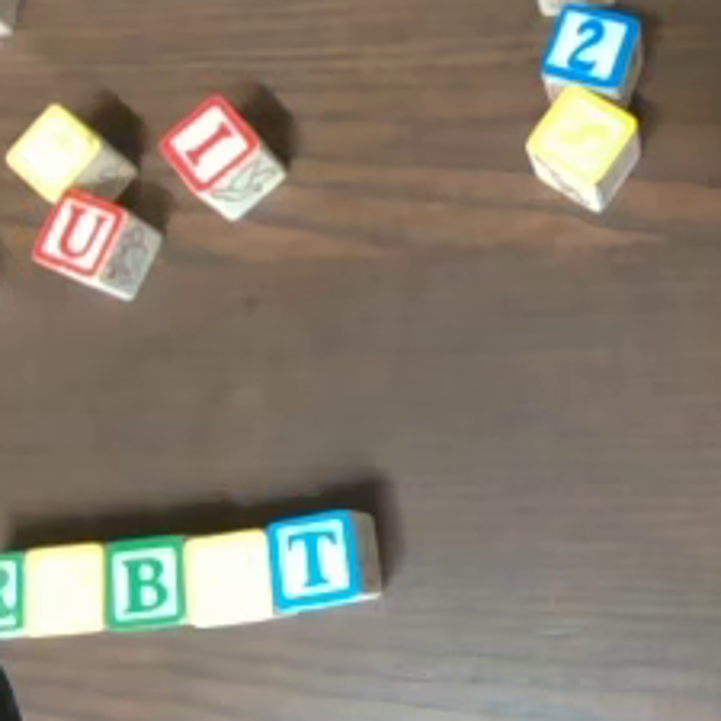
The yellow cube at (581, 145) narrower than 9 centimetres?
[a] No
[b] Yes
[b]

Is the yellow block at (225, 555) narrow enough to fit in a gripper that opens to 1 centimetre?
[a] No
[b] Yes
[a]

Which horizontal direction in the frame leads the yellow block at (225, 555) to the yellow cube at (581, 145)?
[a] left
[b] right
[b]

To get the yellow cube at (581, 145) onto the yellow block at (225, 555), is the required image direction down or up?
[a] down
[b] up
[a]

